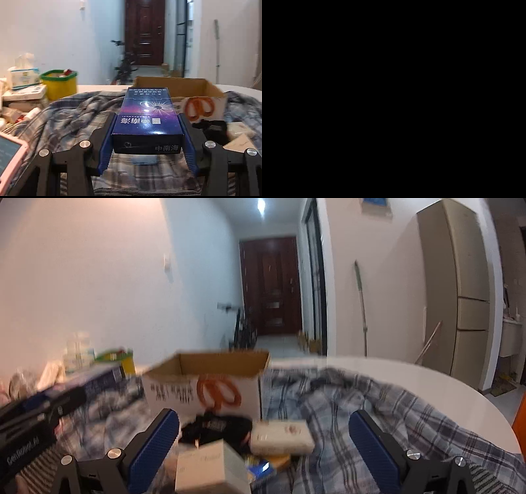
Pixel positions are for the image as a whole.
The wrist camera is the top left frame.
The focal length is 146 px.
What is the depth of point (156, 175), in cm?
19.7
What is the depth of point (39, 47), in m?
0.667
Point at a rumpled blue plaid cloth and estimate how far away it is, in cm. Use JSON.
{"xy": [76, 112], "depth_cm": 33.5}
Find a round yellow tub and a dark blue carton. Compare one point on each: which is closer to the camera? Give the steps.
Round yellow tub: pixel (59, 84), depth ~ 41.6 cm
Dark blue carton: pixel (147, 120), depth ~ 10.5 cm
Comparison: 10.5 < 41.6
Closer: dark blue carton
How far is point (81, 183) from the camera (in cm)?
4.6
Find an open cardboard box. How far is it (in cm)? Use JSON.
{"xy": [180, 92], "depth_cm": 40.8}
